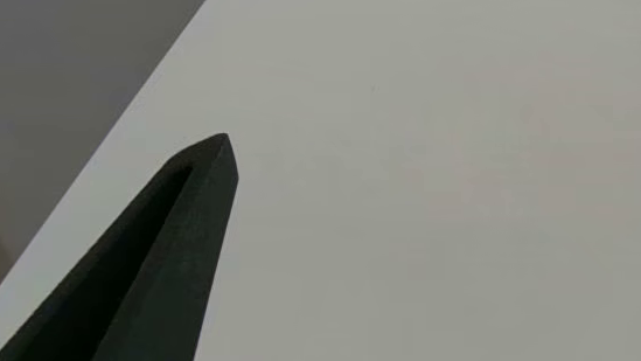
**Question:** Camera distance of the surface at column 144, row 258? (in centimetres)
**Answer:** Somewhere near 9.9 cm.

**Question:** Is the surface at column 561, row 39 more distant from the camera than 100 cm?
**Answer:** Nope.

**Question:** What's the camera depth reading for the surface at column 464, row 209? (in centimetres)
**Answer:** 39.0 cm or so.

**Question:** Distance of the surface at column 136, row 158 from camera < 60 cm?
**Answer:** Yep.

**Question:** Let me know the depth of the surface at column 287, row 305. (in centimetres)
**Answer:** Approximately 34.7 cm.

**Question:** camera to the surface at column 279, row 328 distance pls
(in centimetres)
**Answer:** It's roughly 33.8 cm from the lens.

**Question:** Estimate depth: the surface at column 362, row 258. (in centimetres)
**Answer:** It's about 36.7 cm away.

